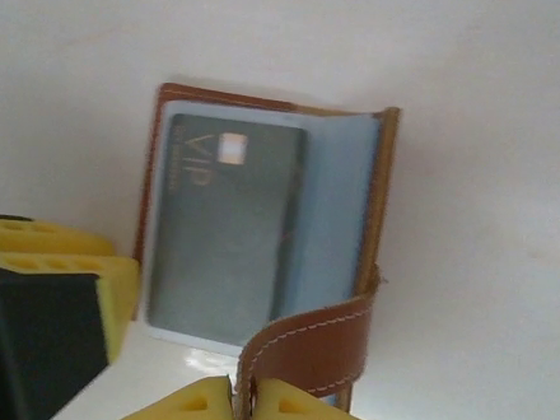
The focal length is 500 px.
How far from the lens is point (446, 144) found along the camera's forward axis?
0.598ft

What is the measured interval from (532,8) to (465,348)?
0.386 feet

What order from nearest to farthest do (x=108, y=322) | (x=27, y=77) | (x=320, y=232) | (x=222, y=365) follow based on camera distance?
(x=108, y=322) < (x=320, y=232) < (x=222, y=365) < (x=27, y=77)

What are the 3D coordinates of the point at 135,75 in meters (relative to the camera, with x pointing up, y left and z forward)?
(0.059, 0.063, 0.216)

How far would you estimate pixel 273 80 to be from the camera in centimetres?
19.9

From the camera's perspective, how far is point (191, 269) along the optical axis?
0.203m

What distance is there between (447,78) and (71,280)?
0.476 ft

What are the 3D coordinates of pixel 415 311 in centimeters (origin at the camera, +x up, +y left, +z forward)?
(-3.8, -5.0, 18.8)

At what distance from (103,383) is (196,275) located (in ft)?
0.264

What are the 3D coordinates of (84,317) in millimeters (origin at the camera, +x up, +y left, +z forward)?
(-36, 65, 162)

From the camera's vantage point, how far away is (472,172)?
18.0cm

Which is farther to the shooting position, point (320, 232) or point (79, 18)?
point (79, 18)

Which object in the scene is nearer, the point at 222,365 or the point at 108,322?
the point at 108,322

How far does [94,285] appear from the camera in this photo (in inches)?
6.39

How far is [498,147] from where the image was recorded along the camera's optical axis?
177mm

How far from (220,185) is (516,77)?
4.36 inches

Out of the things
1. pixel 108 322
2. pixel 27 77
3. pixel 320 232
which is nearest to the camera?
pixel 108 322

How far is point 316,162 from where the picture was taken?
192 millimetres

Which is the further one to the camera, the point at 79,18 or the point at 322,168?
the point at 79,18

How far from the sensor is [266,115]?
195mm

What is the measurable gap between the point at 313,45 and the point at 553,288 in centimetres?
12.1

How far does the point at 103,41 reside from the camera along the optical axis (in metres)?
0.220

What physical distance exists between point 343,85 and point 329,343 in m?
0.105
